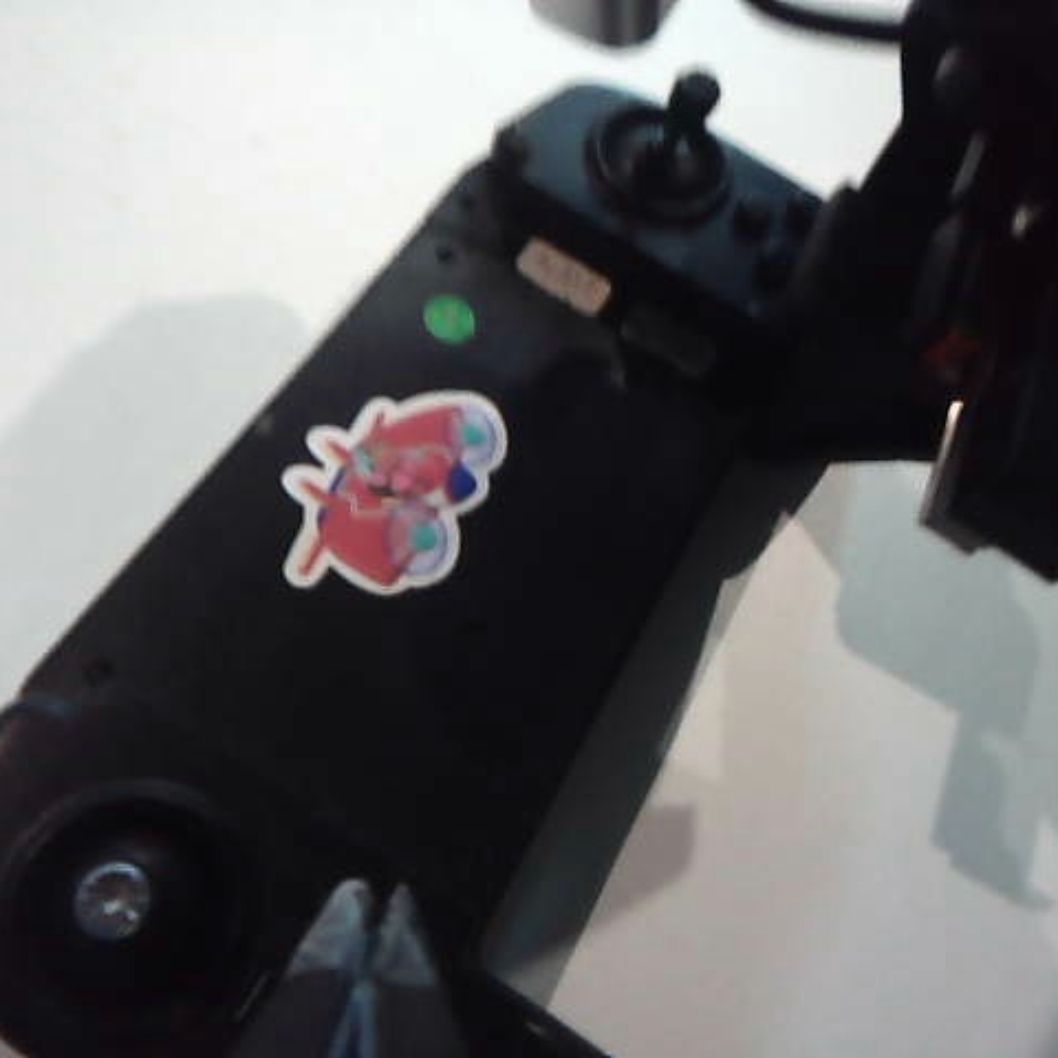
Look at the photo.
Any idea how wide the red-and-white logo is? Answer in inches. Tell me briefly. For the red-and-white logo, the width is 1.4 inches.
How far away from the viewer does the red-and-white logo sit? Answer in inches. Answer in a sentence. Judging by eye, the red-and-white logo is 7.1 inches from the camera.
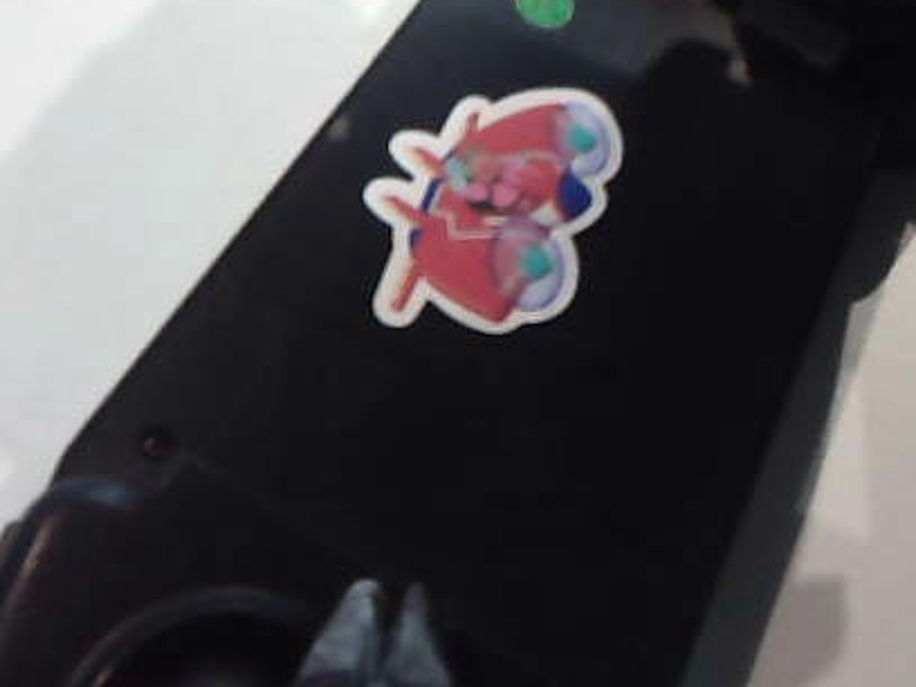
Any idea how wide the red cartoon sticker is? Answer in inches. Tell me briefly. For the red cartoon sticker, the width is 1.4 inches.
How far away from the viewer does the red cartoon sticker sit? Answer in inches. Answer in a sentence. Judging by eye, the red cartoon sticker is 5.9 inches from the camera.
